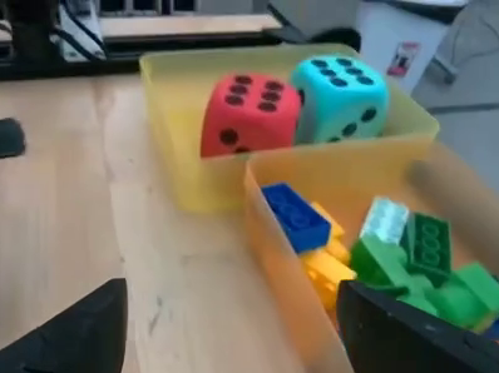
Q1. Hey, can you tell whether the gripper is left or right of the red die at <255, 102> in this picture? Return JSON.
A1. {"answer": "left"}

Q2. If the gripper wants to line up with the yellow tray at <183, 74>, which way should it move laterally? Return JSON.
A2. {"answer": "left"}

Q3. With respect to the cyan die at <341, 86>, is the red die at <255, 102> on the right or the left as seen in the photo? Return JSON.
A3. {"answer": "left"}

